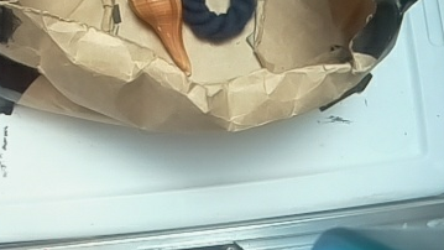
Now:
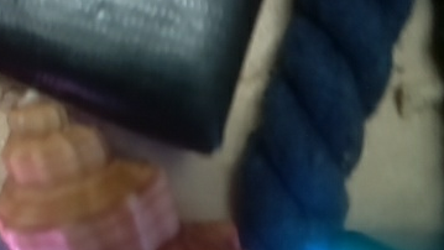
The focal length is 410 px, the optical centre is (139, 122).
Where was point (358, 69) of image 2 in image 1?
out of view
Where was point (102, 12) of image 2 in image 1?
out of view
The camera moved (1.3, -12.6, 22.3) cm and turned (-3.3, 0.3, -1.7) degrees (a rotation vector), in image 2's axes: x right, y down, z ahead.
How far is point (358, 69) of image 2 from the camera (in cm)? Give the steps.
Same point in image 1: out of view, so can't triangulate
Estimated depth ≈ 6.1 cm
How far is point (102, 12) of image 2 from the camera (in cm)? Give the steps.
Same point in image 1: out of view, so can't triangulate
Estimated depth ≈ 4.7 cm
